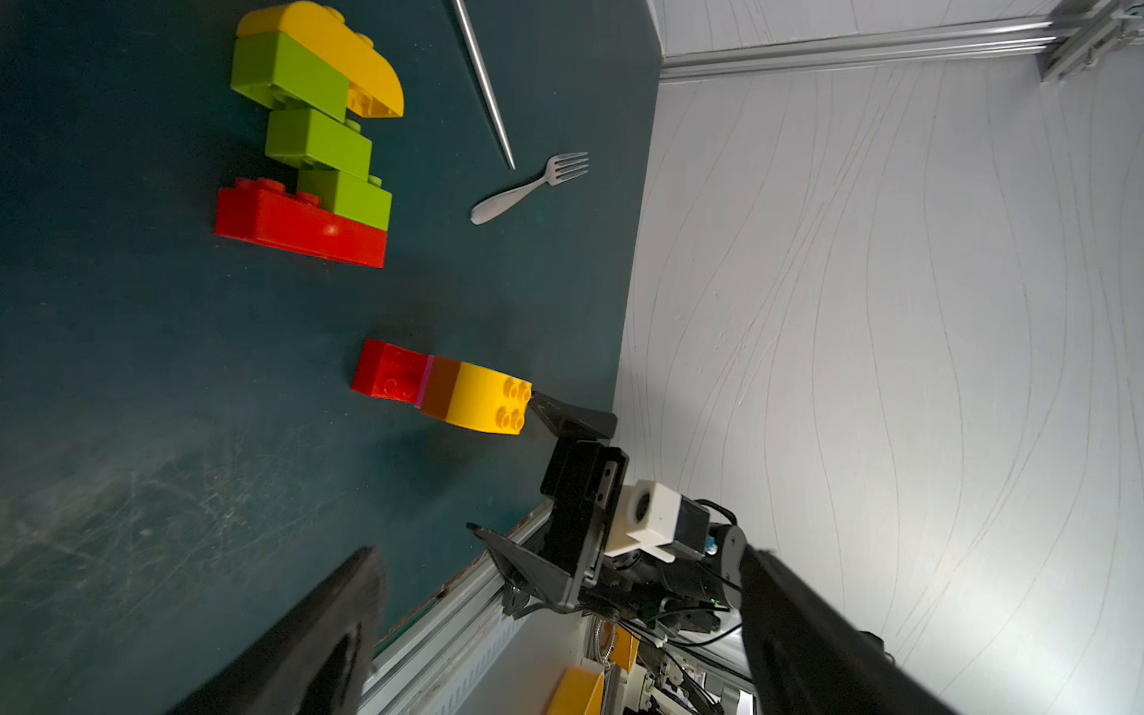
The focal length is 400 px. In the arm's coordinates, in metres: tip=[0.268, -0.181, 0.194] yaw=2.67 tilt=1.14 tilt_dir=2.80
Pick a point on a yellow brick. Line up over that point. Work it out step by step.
Yellow brick: at (490, 395)
Where the gripper would land: (165, 405)
Error right in the picture ≈ 0.105 m
Error up in the picture ≈ -0.025 m, ignoring height (the point only appears above the landing spot because of the viewpoint)
Picture right, in the arm's axes = (cos(yaw), sin(yaw)) = (cos(2.67), sin(2.67)) = (-0.891, 0.454)
Picture up, in the arm's axes = (-sin(yaw), cos(yaw)) = (-0.454, -0.891)
Move = error right · picture right + error up · picture up = 0.105 · (-0.891, 0.454) + (-0.025) · (-0.454, -0.891) = (-0.082, 0.070) m
Goal = tip + move = (0.268, -0.181) + (-0.082, 0.070) = (0.186, -0.111) m
Length of the move = √((-0.082)² + 0.070²) = 0.108 m
Lined up already (within 0.02 m)? 0.108 ≥ 0.02, so no
